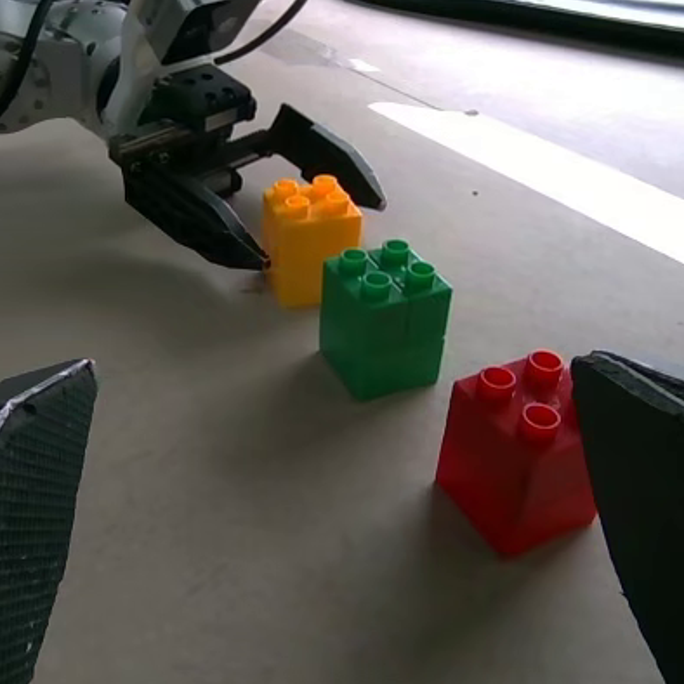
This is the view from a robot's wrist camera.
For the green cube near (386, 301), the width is 0.041 meters.
